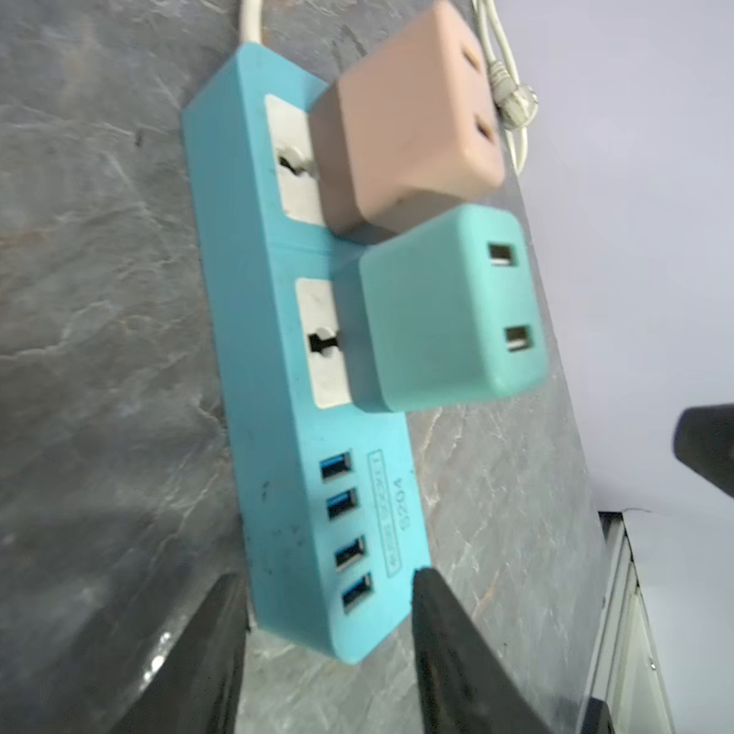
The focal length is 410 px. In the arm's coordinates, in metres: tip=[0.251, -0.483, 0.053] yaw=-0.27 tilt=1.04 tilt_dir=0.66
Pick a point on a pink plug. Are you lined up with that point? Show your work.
Pink plug: pixel (408, 121)
Where the gripper would land if it went straight down: (230, 579)
Gap right in the image ≈ 0.000 m
Gap up in the image ≈ 0.106 m
Image right, in the arm's axes = (cos(yaw), sin(yaw)) = (cos(-0.27), sin(-0.27)) = (0.964, -0.267)
Image up, in the arm's axes = (-sin(yaw), cos(yaw)) = (0.267, 0.964)
Move = gap right * image right + gap up * image up = 0.000 * (0.964, -0.267) + 0.106 * (0.267, 0.964) = (0.028, 0.102) m
Target = tip + move = (0.251, -0.483) + (0.028, 0.102) = (0.279, -0.381) m
Distance to move = sqrt(0.028^2 + 0.102^2) = 0.106 m
Lined up (within 0.02 m)? 0.106 >= 0.02, so no
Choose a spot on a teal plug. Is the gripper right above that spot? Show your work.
Teal plug: pixel (453, 312)
Where the gripper would land if it went straight down: (230, 579)
Gap right in the image ≈ 0.005 m
Gap up in the image ≈ 0.057 m
Image right, in the arm's axes = (cos(yaw), sin(yaw)) = (cos(-0.27), sin(-0.27)) = (0.964, -0.267)
Image up, in the arm's axes = (-sin(yaw), cos(yaw)) = (0.267, 0.964)
Move = gap right * image right + gap up * image up = 0.005 * (0.964, -0.267) + 0.057 * (0.267, 0.964) = (0.020, 0.054) m
Target = tip + move = (0.251, -0.483) + (0.020, 0.054) = (0.271, -0.429) m
Distance to move = sqrt(0.020^2 + 0.054^2) = 0.058 m
Lined up (within 0.02 m)? 0.058 >= 0.02, so no
